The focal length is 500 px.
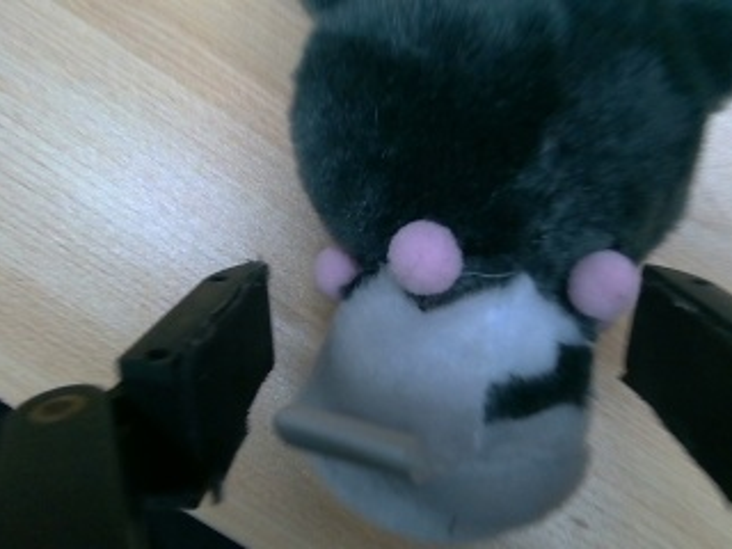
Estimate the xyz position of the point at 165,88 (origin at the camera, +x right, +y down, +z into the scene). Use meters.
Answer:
(-0.046, -0.043, 0.118)

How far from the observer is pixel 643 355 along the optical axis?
8.3 centimetres

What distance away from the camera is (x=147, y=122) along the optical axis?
120 millimetres

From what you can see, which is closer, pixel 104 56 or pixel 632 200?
pixel 632 200

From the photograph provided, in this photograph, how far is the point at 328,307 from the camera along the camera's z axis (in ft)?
0.398

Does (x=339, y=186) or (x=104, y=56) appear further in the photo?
(x=104, y=56)

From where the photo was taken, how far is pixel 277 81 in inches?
4.55

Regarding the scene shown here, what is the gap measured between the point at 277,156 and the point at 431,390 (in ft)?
0.248

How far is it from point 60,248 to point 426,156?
0.344 feet

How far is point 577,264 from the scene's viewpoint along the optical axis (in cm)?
6.5

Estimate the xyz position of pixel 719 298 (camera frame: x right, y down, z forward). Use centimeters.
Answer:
(5.4, 0.4, 7.2)

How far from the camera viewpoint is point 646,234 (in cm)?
6.5

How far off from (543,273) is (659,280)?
0.082ft

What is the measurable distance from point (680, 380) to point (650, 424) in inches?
2.11

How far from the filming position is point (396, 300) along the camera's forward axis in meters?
0.069

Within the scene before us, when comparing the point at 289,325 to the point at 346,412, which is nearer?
the point at 346,412

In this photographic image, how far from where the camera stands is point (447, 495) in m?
0.066

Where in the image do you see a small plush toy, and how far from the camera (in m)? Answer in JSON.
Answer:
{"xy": [497, 172], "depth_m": 0.059}
